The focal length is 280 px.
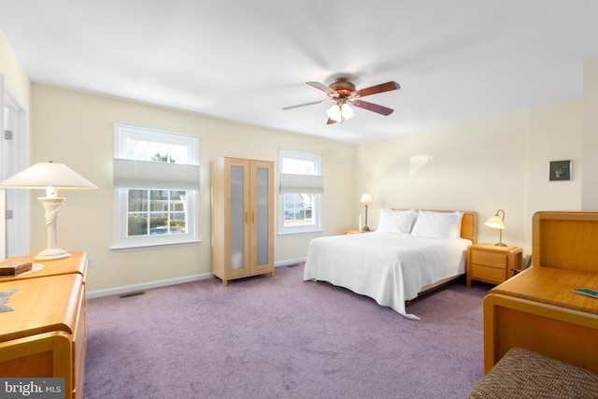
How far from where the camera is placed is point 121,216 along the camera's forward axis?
3.53 meters

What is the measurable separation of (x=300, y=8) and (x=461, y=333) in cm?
295

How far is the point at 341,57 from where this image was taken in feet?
7.93

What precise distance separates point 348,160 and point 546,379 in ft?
17.2

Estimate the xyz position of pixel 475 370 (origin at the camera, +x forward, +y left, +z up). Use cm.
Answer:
(198, -125, -121)

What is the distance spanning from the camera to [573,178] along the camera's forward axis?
11.1 feet

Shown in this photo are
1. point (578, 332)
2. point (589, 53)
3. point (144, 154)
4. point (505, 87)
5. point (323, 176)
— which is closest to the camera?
point (578, 332)

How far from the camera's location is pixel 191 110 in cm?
391

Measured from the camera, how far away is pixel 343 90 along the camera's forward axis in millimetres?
2789

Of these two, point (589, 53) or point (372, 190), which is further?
point (372, 190)

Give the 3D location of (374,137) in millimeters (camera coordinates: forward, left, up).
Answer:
(5441, -1469, 1205)

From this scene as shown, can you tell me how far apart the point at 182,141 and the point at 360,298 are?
3.21 meters

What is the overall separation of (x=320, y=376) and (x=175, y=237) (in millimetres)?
2856

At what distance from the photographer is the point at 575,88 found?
3.04m

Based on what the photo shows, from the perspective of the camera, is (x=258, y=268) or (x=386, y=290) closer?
(x=386, y=290)

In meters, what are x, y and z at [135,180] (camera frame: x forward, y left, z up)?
(3.54, 2.08, 0.24)

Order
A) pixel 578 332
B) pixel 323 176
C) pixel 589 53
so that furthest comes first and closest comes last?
pixel 323 176
pixel 589 53
pixel 578 332

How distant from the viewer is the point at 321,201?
5562 millimetres

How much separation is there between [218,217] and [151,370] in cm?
222

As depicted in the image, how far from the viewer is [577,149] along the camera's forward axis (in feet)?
11.0

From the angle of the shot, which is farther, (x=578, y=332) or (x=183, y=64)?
(x=183, y=64)

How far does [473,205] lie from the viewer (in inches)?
169

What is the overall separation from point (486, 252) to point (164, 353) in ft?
12.7
